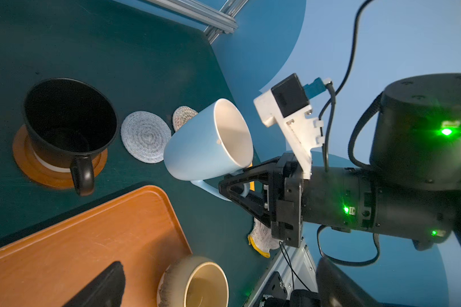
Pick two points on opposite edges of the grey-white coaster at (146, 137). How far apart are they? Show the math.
Actual size ≈ 9.9 cm
Edge pixels: (136, 158), (152, 113)
Size in pixels = √((152 − 136)² + (158 − 113)²) = 48 px
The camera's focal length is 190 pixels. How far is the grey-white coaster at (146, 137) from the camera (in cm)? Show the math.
Distance = focal length × actual size ÷ size in pixels = 190 × 9.9 ÷ 48 = 39.2 cm
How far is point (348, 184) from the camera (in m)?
0.176
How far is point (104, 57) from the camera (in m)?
0.370
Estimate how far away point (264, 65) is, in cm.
61.2
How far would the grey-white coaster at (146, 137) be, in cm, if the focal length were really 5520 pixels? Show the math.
Distance = focal length × actual size ÷ size in pixels = 5520 × 9.9 ÷ 48 = 1138.5 cm
